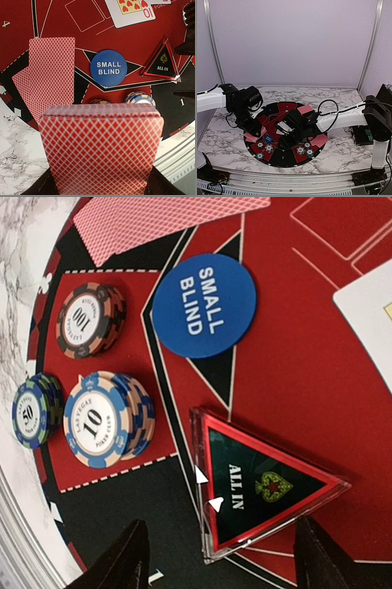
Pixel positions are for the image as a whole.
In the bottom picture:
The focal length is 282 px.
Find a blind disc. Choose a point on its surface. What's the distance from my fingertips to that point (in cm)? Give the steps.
Where the fingertips would meet: pixel (222, 533), depth ≈ 9.4 cm
Blind disc: pixel (203, 306), depth ≈ 11.7 cm
Forward = object depth - fingertip depth = 11.7 - 9.4 = 2.3 cm
Right of the fingertips ≈ -0.8 cm
Down from the fingertips ≈ -8.8 cm
Distance = √(forward² + right² + down²) = √(2.3² + (-0.8)² + (-8.8)²) = 9.1 cm
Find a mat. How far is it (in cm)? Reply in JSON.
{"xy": [316, 385], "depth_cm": 10.5}
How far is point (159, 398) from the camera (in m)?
0.126
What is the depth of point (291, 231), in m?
0.110
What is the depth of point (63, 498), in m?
0.145
